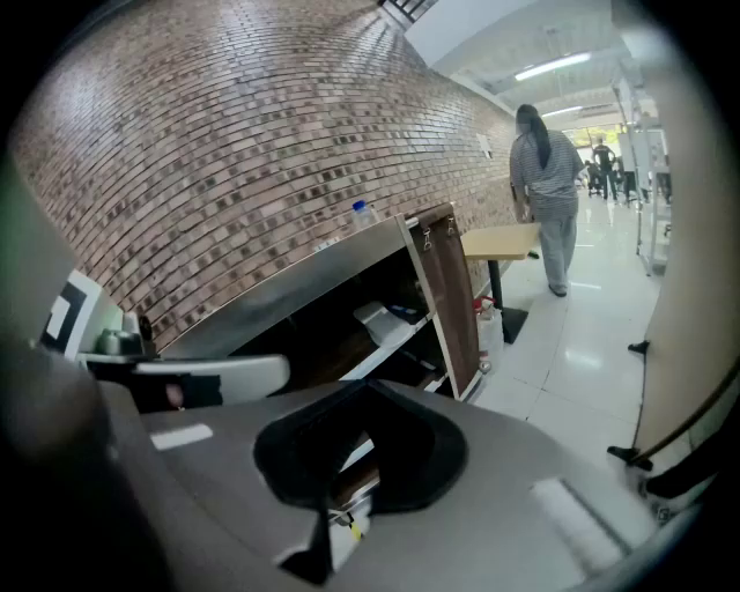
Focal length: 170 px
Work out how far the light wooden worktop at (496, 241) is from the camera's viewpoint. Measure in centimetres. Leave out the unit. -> 88.4
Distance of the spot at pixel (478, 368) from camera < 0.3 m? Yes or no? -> no
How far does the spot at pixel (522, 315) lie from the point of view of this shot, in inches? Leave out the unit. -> 47.8
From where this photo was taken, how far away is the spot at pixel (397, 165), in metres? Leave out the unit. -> 0.994
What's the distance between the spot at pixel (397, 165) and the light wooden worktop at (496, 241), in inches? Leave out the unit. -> 31.0
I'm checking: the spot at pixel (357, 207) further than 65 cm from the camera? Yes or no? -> no
